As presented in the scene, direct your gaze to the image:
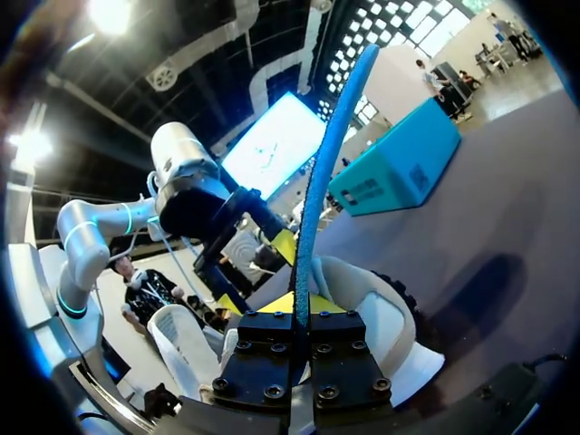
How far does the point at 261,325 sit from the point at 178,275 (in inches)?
194.07

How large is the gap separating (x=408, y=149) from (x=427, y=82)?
552.2cm

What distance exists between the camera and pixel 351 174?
1.464 feet

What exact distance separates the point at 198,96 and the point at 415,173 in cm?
541.4

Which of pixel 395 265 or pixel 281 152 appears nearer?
pixel 395 265

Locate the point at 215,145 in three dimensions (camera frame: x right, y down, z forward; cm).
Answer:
(-289.3, -256.5, 548.5)

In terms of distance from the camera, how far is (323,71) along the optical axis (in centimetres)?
539.8

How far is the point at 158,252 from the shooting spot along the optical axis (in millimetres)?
4003

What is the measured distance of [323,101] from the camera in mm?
6131

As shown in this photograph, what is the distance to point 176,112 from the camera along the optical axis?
3.515 m

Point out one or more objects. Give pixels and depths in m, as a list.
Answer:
- insole (319, 174): 0.077 m

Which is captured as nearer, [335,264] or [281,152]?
[335,264]

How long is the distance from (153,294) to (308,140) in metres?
1.826

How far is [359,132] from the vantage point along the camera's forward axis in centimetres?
612.9

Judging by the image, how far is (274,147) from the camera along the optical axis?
1.678 metres

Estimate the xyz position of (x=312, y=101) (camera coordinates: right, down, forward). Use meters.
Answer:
(0.361, -4.594, 6.213)

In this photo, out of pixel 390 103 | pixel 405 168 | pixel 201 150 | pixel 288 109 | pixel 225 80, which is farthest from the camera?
pixel 390 103

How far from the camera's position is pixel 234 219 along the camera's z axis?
8.65 inches
